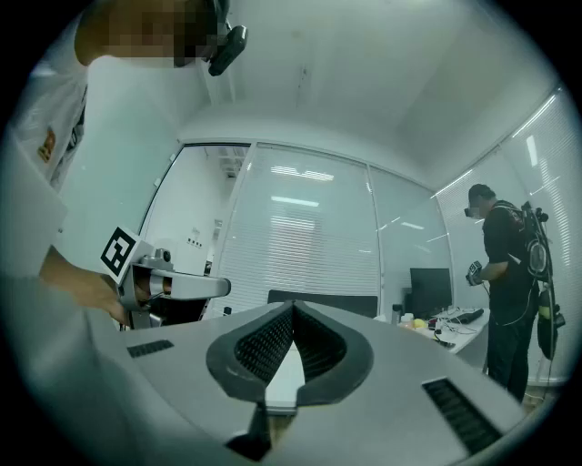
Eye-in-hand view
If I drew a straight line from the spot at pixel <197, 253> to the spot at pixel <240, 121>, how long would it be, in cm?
232.1 cm
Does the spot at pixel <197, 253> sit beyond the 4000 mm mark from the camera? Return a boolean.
false
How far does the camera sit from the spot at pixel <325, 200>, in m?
1.179 m
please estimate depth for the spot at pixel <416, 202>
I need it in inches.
54.2 in
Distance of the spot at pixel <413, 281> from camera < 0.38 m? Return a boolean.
false
